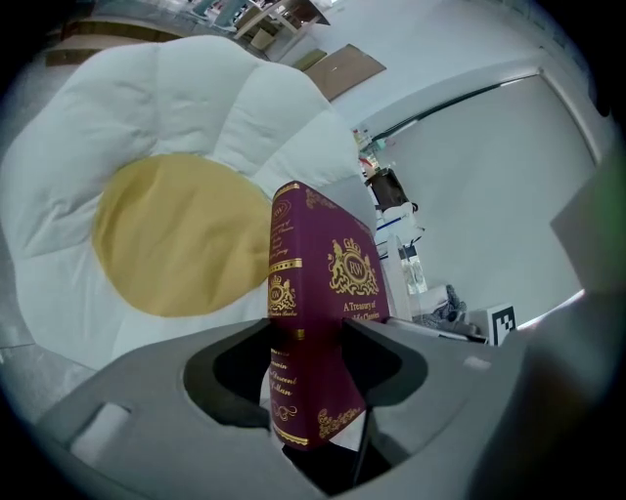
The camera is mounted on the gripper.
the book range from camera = 100 mm
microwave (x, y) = No microwave in view
